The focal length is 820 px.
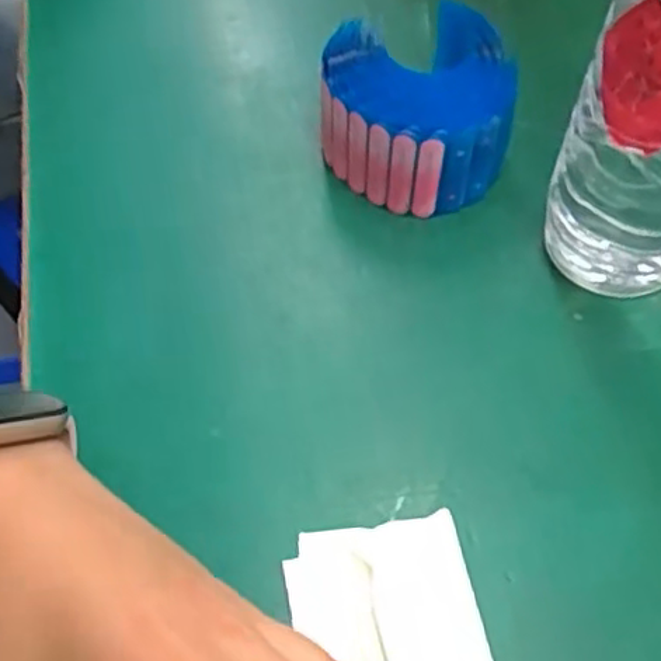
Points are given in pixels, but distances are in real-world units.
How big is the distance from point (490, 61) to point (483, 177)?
0.182ft

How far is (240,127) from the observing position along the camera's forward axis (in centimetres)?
42.7

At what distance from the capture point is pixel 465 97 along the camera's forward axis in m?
0.346

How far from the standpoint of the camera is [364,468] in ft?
1.070

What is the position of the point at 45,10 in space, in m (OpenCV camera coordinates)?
(-0.180, -0.203, 0.491)

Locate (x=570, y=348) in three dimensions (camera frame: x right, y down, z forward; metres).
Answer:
(0.101, 0.007, 0.357)

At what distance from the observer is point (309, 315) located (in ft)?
1.202

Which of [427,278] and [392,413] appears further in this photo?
[427,278]

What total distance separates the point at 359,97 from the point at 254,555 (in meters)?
0.193

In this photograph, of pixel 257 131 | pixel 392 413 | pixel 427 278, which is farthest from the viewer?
pixel 257 131

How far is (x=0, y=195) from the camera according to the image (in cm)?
75.7

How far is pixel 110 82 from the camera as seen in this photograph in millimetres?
469

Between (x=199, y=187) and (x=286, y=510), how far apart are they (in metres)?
0.175

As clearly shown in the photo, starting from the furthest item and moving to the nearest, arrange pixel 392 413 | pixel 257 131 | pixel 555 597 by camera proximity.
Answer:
pixel 257 131, pixel 392 413, pixel 555 597

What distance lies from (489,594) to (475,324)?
112mm

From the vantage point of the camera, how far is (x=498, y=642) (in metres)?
0.297

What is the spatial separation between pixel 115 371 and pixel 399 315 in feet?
0.415

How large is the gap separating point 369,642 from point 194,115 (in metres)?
0.286

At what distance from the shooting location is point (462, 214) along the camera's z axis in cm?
38.8

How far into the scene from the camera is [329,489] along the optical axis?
32.0cm

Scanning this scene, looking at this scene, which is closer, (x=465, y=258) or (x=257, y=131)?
(x=465, y=258)

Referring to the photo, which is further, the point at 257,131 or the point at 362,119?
the point at 257,131

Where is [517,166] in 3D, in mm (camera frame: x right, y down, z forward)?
(91, -82, 406)
